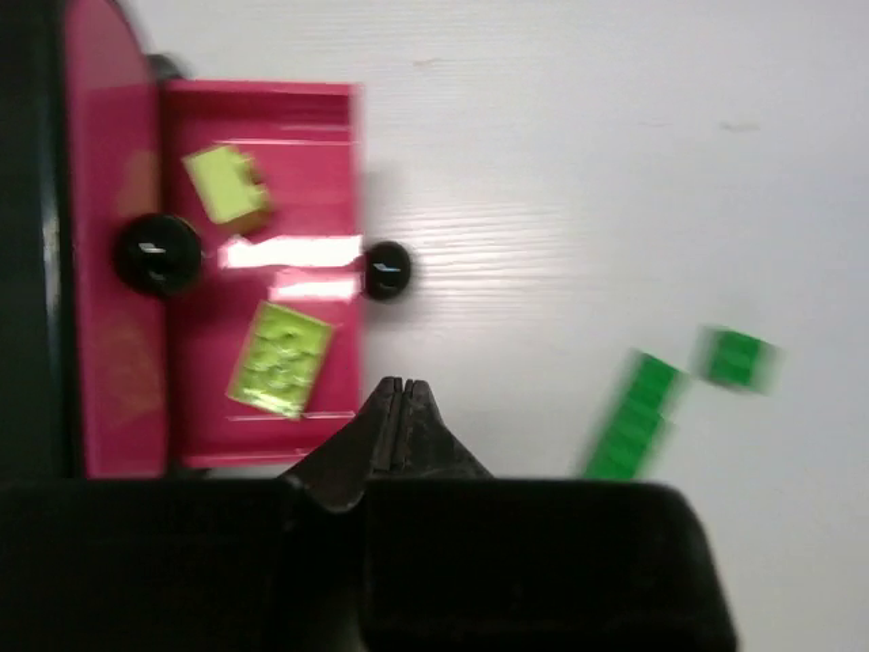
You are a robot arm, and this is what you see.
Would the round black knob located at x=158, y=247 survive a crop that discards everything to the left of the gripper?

no

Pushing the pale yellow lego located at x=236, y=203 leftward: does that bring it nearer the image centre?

no

